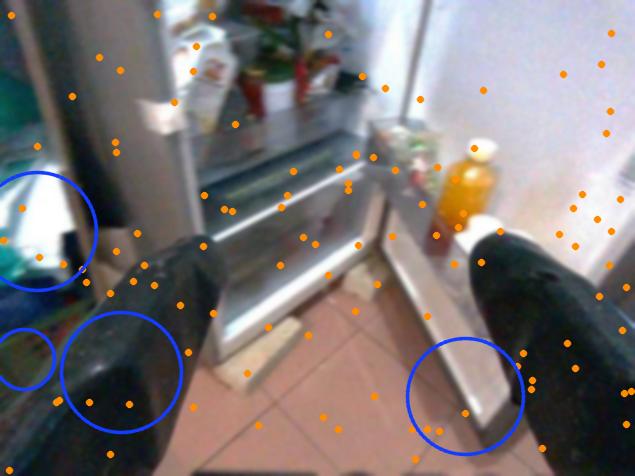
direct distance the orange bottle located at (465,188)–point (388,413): 544 mm
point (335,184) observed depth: 843 mm
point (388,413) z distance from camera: 858 mm
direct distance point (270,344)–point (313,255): 226 mm
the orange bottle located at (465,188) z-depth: 539 mm
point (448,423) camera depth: 852 mm
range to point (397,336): 1002 mm
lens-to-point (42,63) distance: 525 mm
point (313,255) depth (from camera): 959 mm
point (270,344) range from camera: 892 mm
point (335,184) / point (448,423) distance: 560 mm
